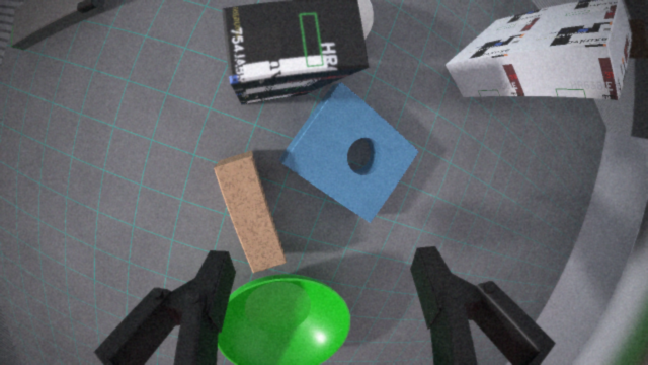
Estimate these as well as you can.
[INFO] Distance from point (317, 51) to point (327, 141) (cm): 8.4 cm
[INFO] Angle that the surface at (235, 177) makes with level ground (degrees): 0°
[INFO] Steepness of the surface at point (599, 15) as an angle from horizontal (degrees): 90°
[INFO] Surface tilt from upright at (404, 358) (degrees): 90°
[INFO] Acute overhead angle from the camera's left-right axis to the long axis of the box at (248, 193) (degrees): 76°
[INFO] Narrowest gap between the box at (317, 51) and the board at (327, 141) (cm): 1.0 cm
